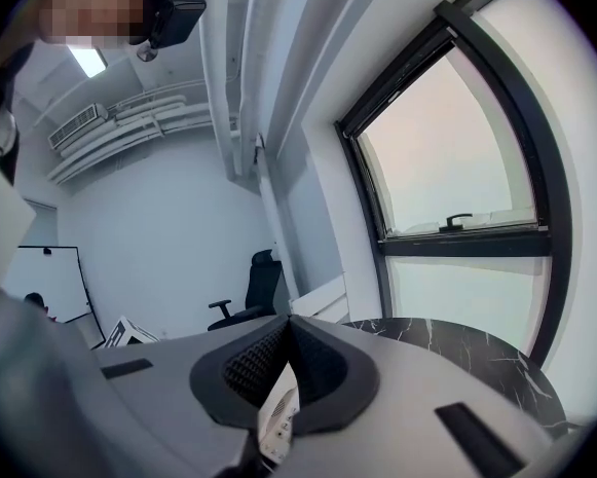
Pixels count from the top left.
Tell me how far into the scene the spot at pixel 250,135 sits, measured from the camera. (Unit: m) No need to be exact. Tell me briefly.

Roughly 1.1 meters from the viewpoint.

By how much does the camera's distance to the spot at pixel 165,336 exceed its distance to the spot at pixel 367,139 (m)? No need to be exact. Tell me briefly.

Around 0.5 meters, I think.

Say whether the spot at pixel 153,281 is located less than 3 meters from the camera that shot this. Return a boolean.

true

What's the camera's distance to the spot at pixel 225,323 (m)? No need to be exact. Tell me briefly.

1.3 meters, roughly.

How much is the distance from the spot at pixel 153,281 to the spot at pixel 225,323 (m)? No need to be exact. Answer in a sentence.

It comes to 1.1 meters.

